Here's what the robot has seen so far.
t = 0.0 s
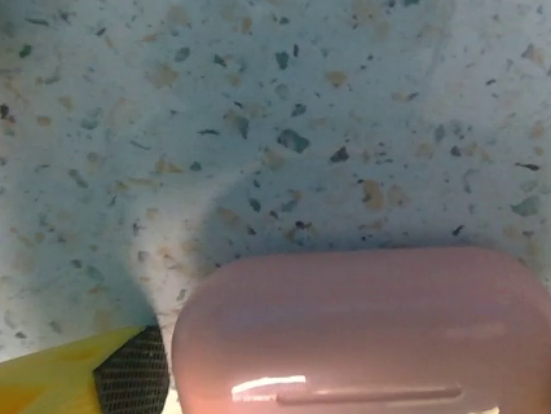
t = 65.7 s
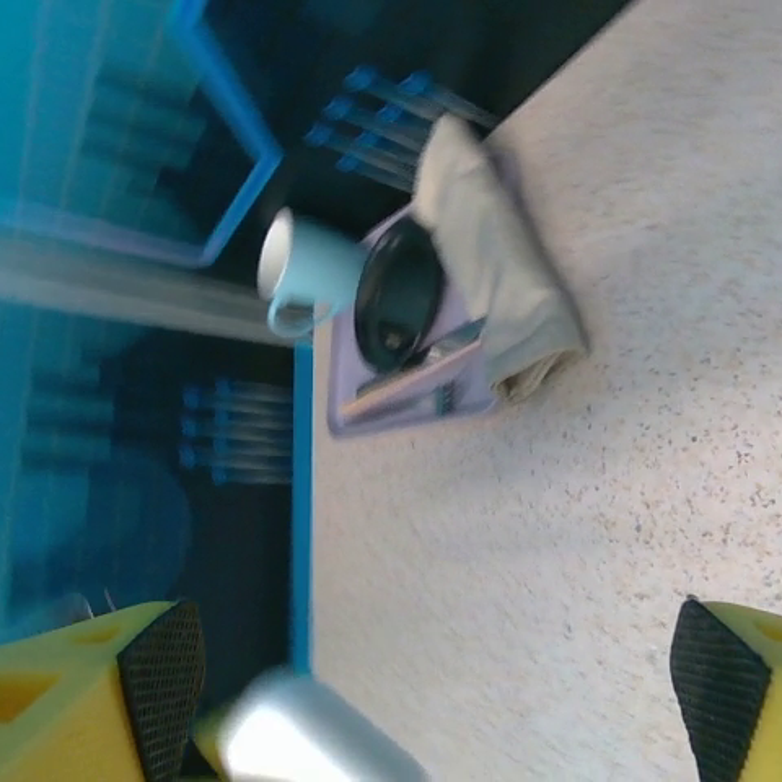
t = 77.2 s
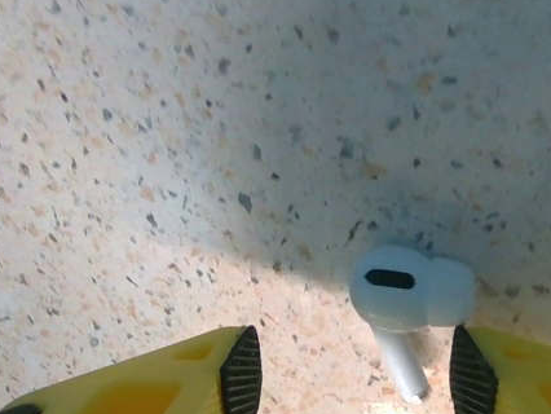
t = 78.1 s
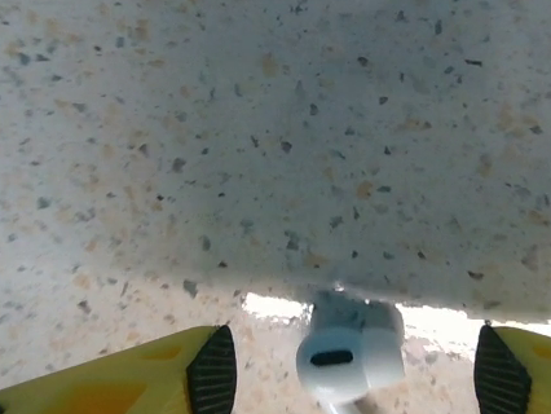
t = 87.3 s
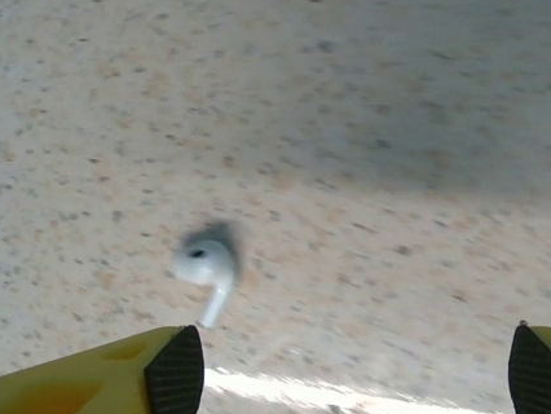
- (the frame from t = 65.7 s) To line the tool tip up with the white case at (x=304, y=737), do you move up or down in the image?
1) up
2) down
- 2)
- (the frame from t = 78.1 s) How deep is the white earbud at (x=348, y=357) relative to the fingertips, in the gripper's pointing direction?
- 9 mm
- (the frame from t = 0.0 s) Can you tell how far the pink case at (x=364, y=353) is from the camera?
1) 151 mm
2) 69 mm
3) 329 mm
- 2)
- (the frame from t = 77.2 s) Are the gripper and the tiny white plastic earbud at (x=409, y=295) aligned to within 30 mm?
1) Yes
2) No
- 1)
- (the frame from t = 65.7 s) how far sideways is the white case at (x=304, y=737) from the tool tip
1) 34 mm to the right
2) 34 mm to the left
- 2)
